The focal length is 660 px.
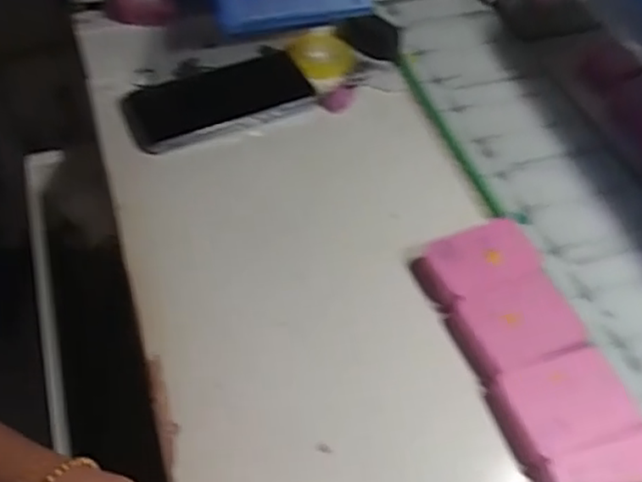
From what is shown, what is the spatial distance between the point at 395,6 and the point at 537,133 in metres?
0.195

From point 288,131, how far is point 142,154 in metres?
0.116

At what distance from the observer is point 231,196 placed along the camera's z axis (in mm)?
519

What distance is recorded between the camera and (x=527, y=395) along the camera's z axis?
14.81 inches

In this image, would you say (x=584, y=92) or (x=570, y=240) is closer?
(x=570, y=240)

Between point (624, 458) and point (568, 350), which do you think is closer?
point (624, 458)

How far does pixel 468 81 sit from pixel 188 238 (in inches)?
10.47

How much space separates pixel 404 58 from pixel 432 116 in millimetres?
81

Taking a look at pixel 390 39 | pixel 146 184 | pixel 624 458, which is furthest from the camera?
pixel 390 39

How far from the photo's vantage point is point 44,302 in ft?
1.629

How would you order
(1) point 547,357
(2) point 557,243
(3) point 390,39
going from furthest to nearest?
1. (3) point 390,39
2. (2) point 557,243
3. (1) point 547,357

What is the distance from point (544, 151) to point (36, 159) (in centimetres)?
41.7

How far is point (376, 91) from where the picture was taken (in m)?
0.543

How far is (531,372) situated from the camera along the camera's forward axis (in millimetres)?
385

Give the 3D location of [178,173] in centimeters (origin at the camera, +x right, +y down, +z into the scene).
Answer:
(-11.0, -5.2, 50.9)

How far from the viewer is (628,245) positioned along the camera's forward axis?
0.458 meters

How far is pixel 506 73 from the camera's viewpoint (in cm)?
56.3

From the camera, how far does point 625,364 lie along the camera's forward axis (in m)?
0.398

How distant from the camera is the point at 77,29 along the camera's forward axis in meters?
0.522

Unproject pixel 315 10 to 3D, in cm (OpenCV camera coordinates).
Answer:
(-0.4, -17.4, 49.7)

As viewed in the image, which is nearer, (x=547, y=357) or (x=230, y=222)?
(x=547, y=357)

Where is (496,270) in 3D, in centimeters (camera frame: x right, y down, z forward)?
(11.4, 1.9, 42.8)

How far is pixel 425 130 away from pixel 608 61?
0.667 ft
